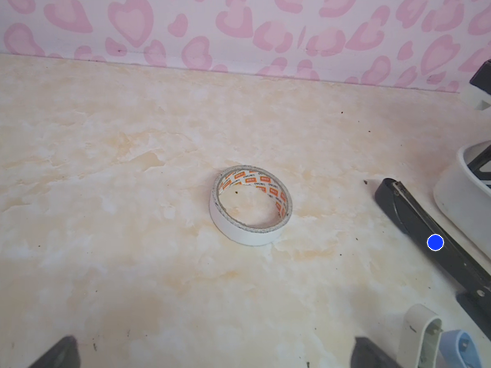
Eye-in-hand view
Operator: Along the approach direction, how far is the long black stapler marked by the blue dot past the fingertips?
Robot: 188 mm
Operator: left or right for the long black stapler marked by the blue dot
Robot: Right
